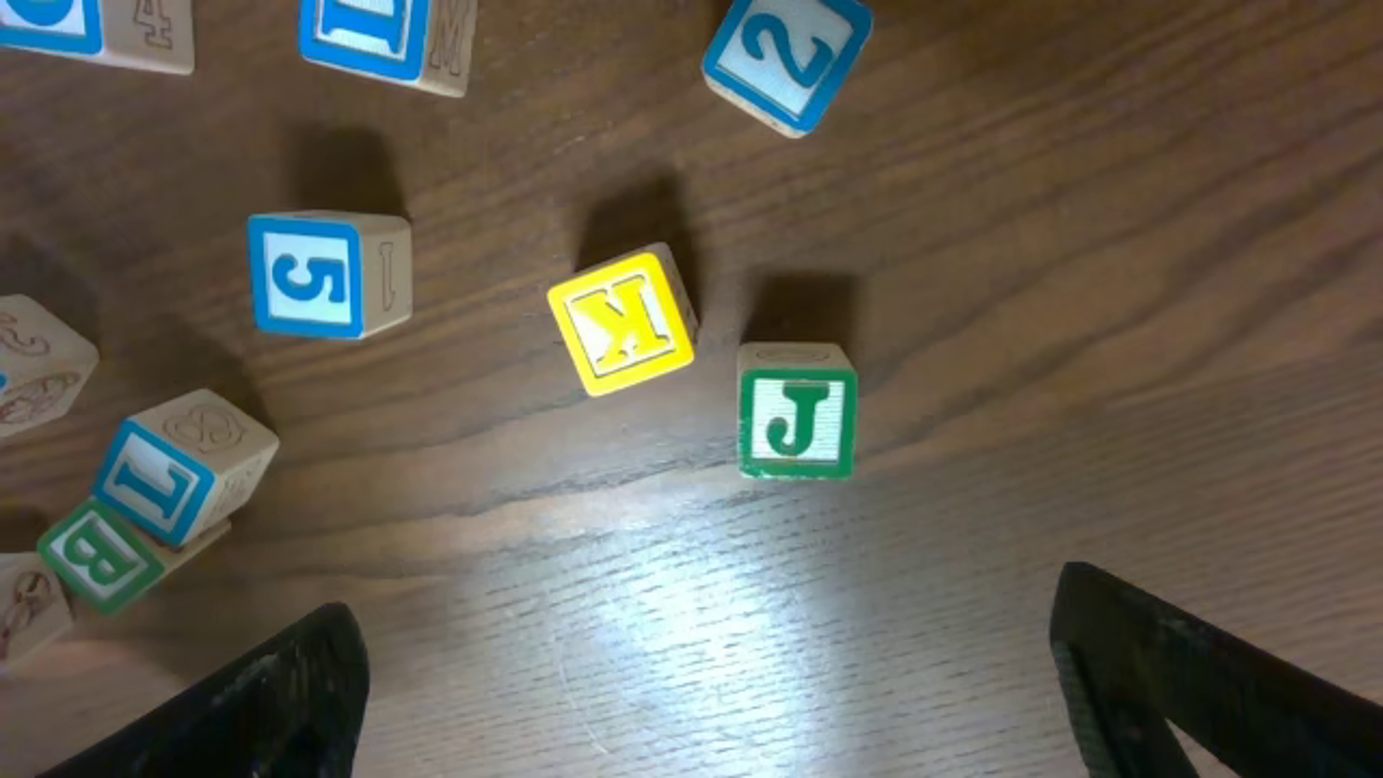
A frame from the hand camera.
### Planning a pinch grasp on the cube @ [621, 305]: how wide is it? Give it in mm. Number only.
33

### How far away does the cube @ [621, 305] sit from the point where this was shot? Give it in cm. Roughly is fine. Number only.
18

